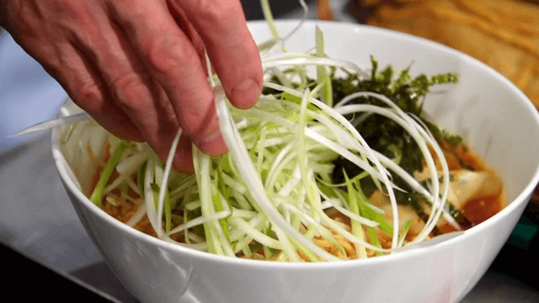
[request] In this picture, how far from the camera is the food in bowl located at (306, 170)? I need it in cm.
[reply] 29.9cm
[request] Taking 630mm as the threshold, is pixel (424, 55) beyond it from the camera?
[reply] no
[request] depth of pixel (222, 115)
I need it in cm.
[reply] 27.1cm
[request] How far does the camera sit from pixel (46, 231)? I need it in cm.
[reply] 40.7cm
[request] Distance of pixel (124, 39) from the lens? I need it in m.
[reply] 0.268m
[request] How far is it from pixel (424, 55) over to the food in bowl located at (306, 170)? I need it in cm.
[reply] 14.1cm
